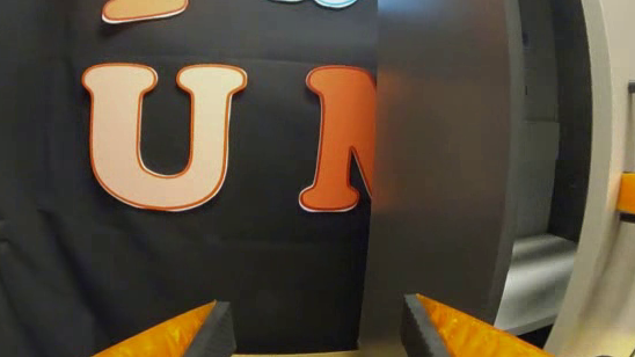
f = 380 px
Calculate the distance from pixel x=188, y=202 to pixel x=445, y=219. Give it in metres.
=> 0.465 metres
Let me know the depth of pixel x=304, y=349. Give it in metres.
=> 0.735 metres
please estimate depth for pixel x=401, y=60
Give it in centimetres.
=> 45.8 centimetres
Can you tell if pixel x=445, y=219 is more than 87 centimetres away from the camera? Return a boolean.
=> false
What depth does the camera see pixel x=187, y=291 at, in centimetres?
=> 67.6 centimetres
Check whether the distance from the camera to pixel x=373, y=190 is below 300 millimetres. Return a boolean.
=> false
